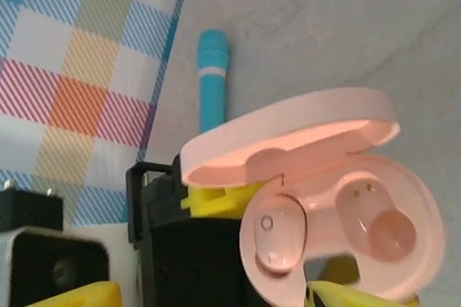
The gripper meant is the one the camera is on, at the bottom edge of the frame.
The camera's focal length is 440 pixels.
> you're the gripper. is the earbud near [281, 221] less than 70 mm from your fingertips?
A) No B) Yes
B
